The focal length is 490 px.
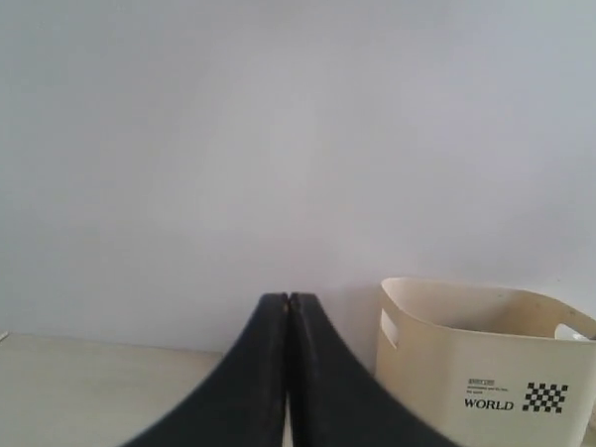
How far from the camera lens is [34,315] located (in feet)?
2.354

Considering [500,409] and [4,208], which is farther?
[4,208]

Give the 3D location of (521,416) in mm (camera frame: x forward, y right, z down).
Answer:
(549, 241, 208)

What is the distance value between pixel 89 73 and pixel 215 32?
0.577 feet

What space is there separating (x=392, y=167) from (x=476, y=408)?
30.6 centimetres

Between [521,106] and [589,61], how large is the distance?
0.099 metres

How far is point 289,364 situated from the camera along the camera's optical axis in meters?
0.094

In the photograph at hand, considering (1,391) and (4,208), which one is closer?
(1,391)

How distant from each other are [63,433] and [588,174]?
70.9cm

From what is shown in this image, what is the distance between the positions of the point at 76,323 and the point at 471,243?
57.7 cm

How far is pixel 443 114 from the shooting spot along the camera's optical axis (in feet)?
2.123

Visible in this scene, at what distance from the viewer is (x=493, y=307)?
704mm

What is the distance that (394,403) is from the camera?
75mm

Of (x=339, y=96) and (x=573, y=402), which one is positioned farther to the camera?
(x=339, y=96)

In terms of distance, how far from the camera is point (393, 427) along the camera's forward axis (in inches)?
2.64

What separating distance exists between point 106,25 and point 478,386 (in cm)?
61.8

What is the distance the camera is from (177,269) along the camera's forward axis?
70.1cm

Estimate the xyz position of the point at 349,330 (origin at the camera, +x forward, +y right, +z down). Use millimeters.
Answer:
(724, 75, 156)

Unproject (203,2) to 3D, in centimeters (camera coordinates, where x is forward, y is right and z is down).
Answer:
(61.1, -12.0, -28.2)

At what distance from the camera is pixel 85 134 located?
65.4cm

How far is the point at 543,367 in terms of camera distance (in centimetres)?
53.2
